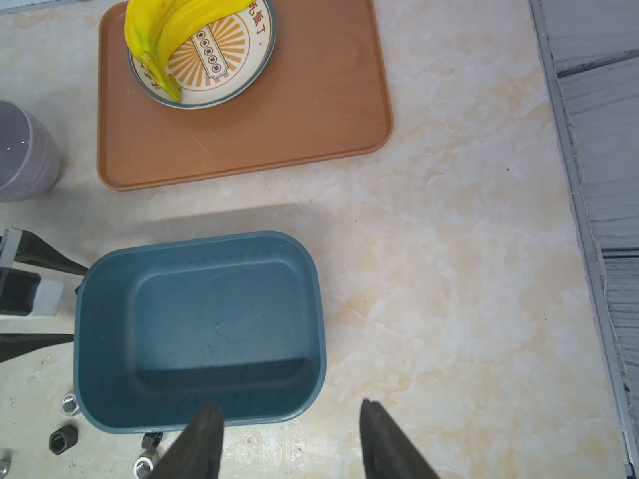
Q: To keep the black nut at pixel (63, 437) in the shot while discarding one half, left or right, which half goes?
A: Right
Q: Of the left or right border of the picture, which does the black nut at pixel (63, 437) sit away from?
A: Right
